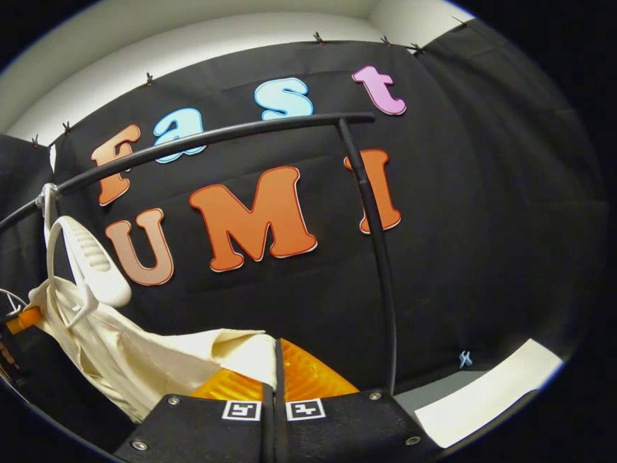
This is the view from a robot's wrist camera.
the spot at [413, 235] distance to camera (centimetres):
80.5
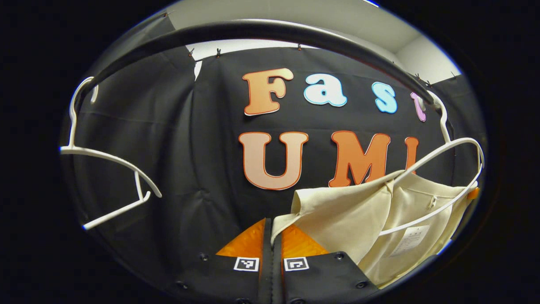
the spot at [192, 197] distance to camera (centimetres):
57.6
